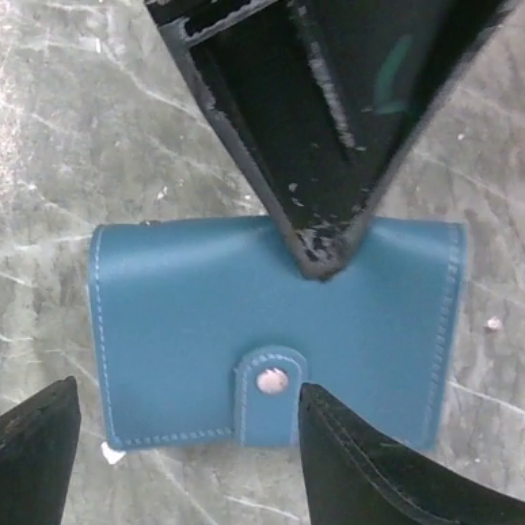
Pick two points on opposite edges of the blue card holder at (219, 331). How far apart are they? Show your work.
Actual size ≈ 10.4 cm
Edges: (94, 333), (452, 333)
Apparent size = 452 - 94 = 358 px
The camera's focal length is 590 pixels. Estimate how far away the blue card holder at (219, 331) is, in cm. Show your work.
Depth = focal length * actual size / apparent size = 590 * 10.4 / 358 = 17.1 cm
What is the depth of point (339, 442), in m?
0.10
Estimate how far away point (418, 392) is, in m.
0.18
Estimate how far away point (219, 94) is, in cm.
11.7
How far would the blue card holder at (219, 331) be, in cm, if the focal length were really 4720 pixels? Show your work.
Depth = focal length * actual size / apparent size = 4720 * 10.4 / 358 = 137.1 cm
